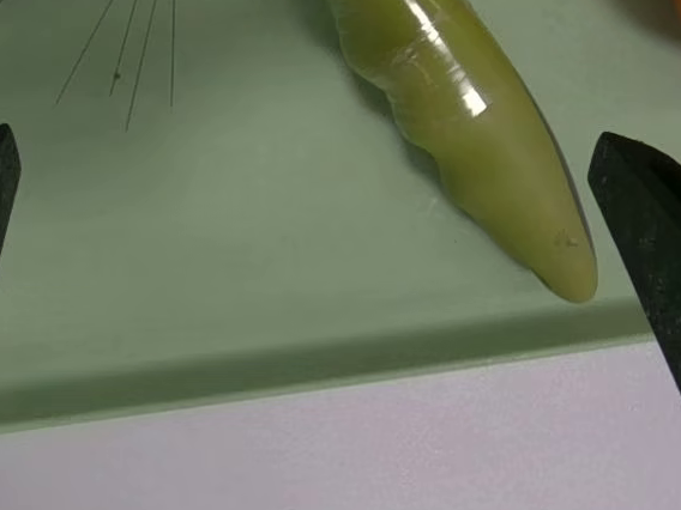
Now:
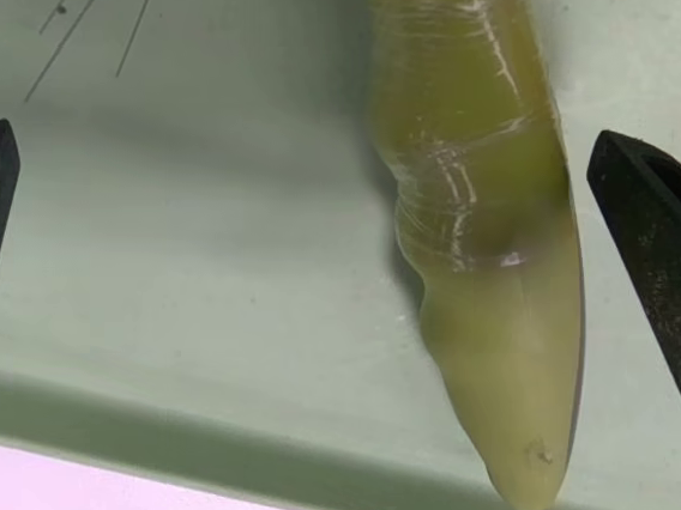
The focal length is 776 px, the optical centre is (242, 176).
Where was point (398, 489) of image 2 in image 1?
[489, 333]
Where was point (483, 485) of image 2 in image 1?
[548, 302]
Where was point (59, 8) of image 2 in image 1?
[116, 75]
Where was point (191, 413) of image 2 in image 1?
[314, 334]
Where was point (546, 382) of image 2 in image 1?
[543, 184]
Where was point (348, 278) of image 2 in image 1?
[383, 184]
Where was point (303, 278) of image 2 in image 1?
[352, 197]
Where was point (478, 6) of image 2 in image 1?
out of view
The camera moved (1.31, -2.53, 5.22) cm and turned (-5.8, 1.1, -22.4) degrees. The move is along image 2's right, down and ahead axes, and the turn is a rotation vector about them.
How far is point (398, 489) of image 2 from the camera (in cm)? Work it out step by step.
Same point in image 1: (489, 333)
Lens distortion: small
With the camera's turn undone = (489, 333) rotated by (5.8, -1.1, 22.4) degrees = (407, 331)
Shift in y = 331 - 489 = -158 px
Pixels from centre = 331 - 176 = 155 px
Depth = (focal length * move down - pixels from centre * move ahead) / shift = (776 * (-2.53) - 155 * 5.22) / (-158) = (-1963.28 - 809.1) / (-158) = -2772.38 / (-158) = 17.5 cm
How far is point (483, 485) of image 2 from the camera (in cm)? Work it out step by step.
Same point in image 1: (548, 302)
Lens distortion: small
With the camera's turn undone = (548, 302) rotated by (5.8, -1.1, 22.4) degrees = (472, 325)
Shift in y = 325 - 485 = -160 px
Pixels from centre = 325 - 176 = 149 px
Depth = (focal length * move down - pixels from centre * move ahead) / shift = (776 * (-2.53) - 149 * 5.22) / (-160) = (-1963.28 - 777.78) / (-160) = -2741.06 / (-160) = 17.1 cm
